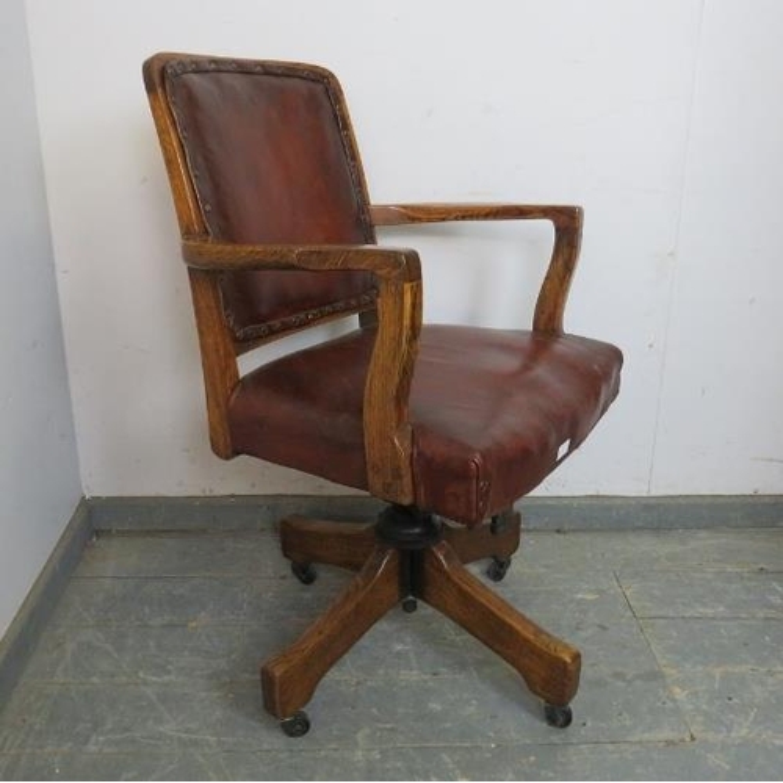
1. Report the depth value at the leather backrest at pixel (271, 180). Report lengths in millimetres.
Maybe 1895 mm.
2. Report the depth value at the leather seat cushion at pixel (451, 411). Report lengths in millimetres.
Maybe 1704 mm.
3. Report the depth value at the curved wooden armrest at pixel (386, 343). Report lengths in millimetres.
Maybe 1617 mm.
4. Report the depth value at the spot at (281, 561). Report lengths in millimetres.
Maybe 2301 mm.
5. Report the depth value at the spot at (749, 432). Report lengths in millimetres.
Maybe 2390 mm.
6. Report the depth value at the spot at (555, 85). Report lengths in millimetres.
Maybe 2169 mm.
